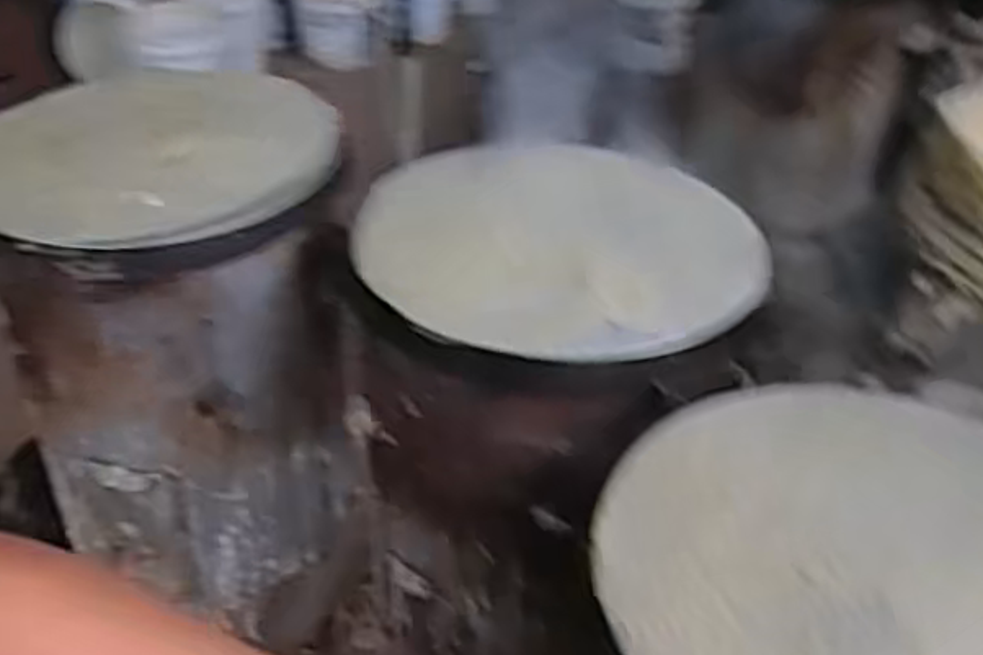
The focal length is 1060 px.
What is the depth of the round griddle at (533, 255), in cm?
94.9
